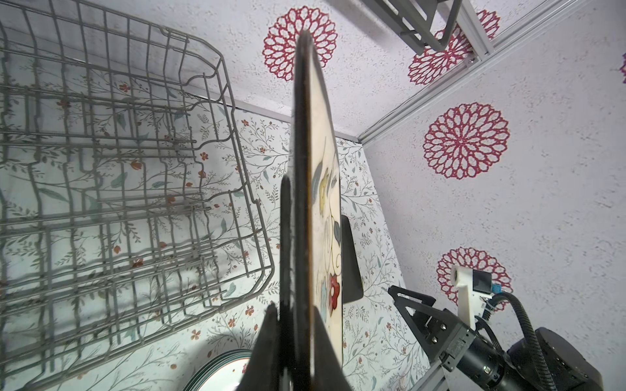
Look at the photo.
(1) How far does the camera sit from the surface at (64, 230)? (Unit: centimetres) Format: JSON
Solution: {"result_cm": 29.3}
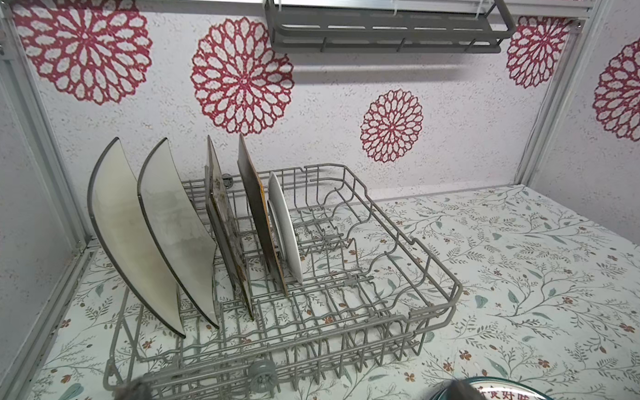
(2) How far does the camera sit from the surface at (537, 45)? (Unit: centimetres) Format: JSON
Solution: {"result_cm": 82.6}
